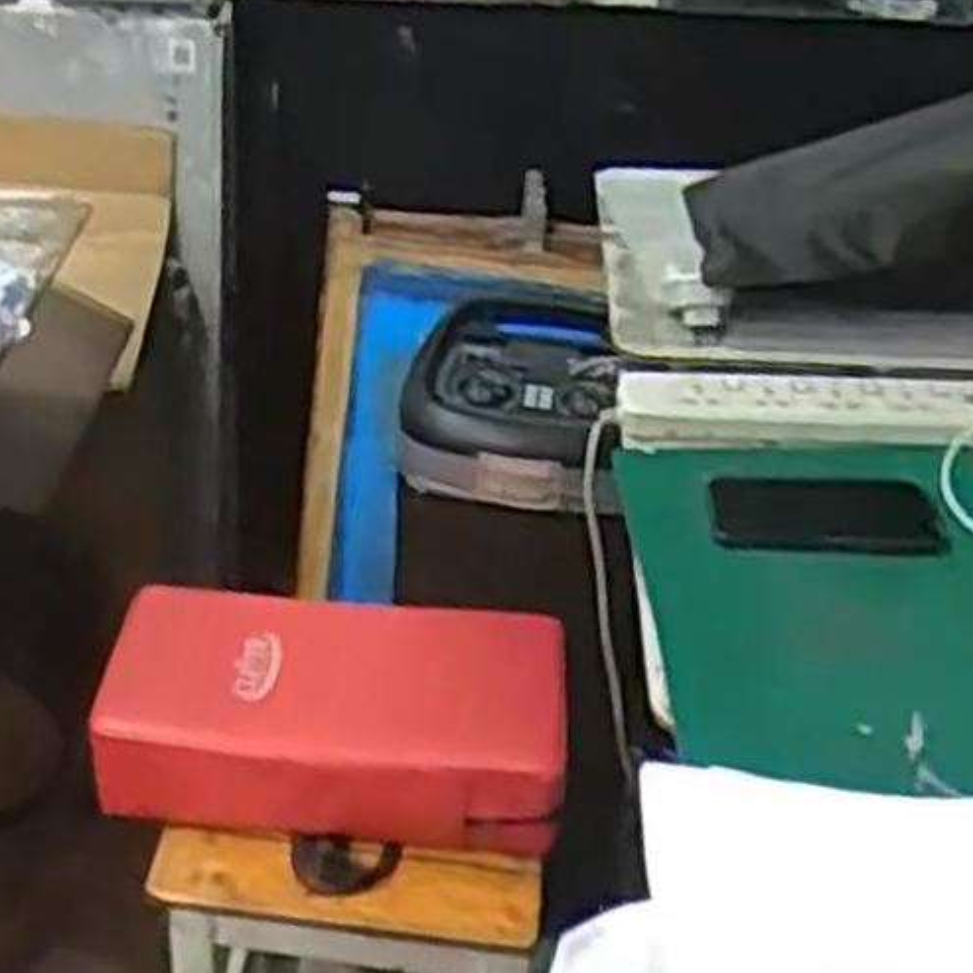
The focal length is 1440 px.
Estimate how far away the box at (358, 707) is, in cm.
128.4
